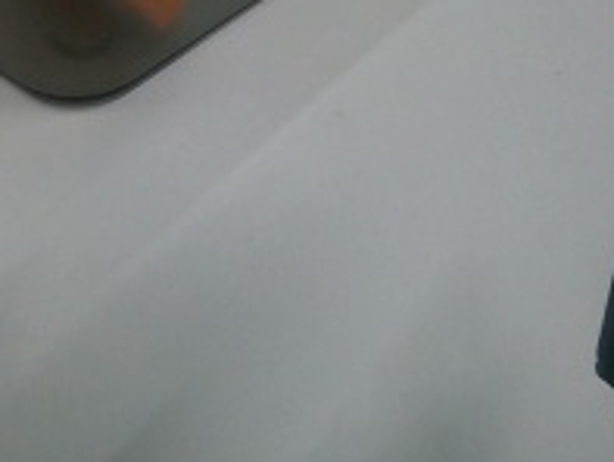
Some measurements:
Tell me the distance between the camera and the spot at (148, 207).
16.4 cm
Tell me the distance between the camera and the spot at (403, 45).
21.8 cm
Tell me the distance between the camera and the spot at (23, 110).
17.8 cm
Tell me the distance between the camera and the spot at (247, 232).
16.4 cm
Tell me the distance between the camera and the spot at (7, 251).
15.1 cm
